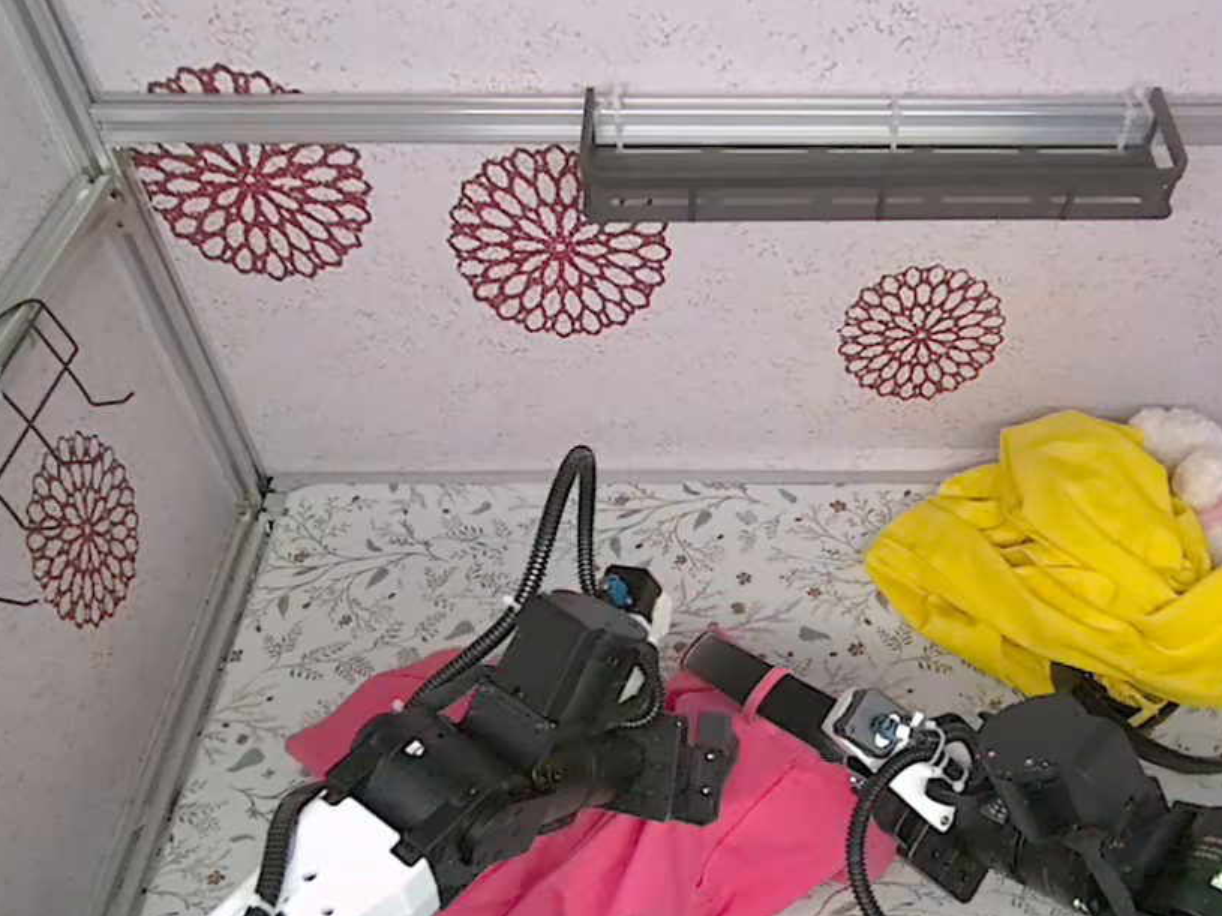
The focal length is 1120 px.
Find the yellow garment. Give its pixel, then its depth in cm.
(1074, 552), 101.0 cm
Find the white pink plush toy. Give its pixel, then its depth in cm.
(1213, 466), 102.5 cm
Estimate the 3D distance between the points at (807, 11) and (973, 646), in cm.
57.4
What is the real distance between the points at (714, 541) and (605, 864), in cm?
47.4
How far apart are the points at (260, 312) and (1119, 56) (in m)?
0.82
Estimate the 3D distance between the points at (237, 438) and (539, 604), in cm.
79.7
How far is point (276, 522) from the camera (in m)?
1.22
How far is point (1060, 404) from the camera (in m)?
1.19
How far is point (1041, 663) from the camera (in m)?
1.05
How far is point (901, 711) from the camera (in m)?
0.62
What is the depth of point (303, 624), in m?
1.11
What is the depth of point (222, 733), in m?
1.03
